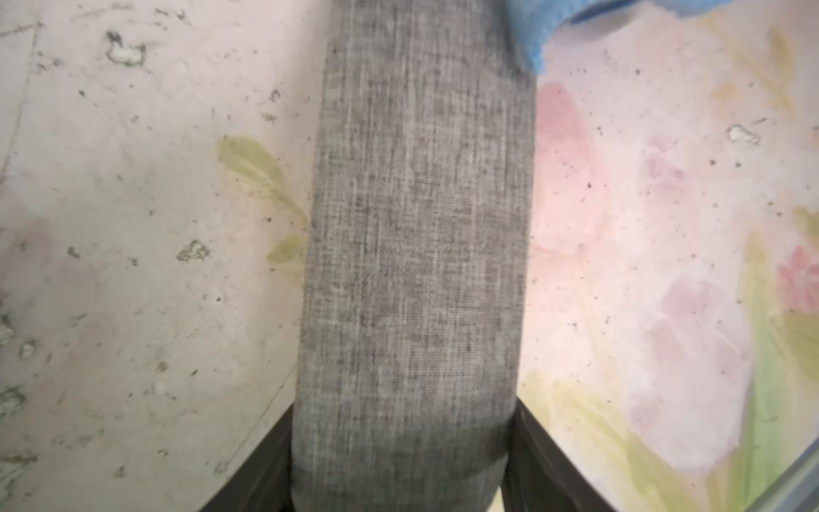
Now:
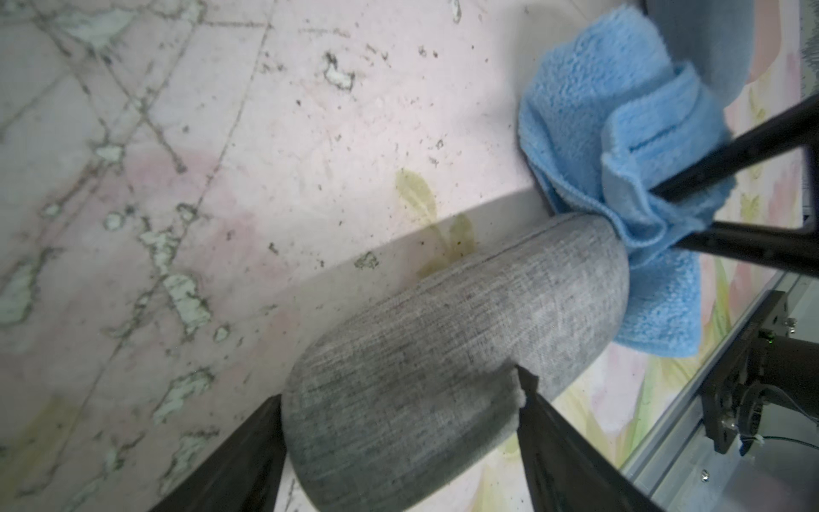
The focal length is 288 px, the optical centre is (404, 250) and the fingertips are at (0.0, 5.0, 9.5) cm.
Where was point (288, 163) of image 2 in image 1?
[78, 159]
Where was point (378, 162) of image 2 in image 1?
[190, 135]
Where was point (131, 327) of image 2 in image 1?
out of view
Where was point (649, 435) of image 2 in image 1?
[786, 480]
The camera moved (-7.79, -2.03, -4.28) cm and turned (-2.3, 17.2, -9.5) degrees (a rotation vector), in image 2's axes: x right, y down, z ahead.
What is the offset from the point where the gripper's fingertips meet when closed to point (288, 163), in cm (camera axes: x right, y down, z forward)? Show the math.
Same point in image 1: (78, 159)
Lens distortion: small
With the camera's turn undone = (78, 159) rotated by (2.3, -17.2, 9.5) degrees = (-208, -10)
Parallax in x = -208 − 288 = -496 px
Pixels from centre = -208 − 404 = -612 px
Depth = (focal length × move right − pixels from centre × move ahead) / parallax = (288 × (-7.79) − (-612) × (-4.28)) / (-496) = (-2243.52 − 2619.36) / (-496) = -4862.88 / (-496) = 9.8 cm
Right of the camera ≈ -3.9 cm
Down from the camera ≈ -2.8 cm
From the fingertips = (right, down, depth) − fingertips = (-3.9, -2.8, 9.8) − (0.0, 5.0, 9.5) = (-3.9, -7.8, 0.3) cm
Between the fingers? no
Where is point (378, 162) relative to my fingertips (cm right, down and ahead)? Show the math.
Same point in image 1: (190, 135)
Lens distortion: small
With the camera's turn undone = (190, 135) rotated by (2.3, -17.2, 9.5) degrees = (38, 23)
Parallax in x = 38 − 378 = -340 px
Pixels from centre = 38 − 404 = -366 px
Depth = (focal length × move right − pixels from centre × move ahead) / parallax = (288 × (-7.79) − (-366) × (-4.28)) / (-340) = (-2243.52 − 1566.48) / (-340) = -3810 / (-340) = 11.2 cm
Right of the camera ≈ -1.0 cm
Down from the camera ≈ -3.2 cm
From the fingertips = (right, down, depth) − fingertips = (-1.0, -3.2, 11.2) − (0.0, 5.0, 9.5) = (-1.0, -8.2, 1.7) cm
Between the fingers? no
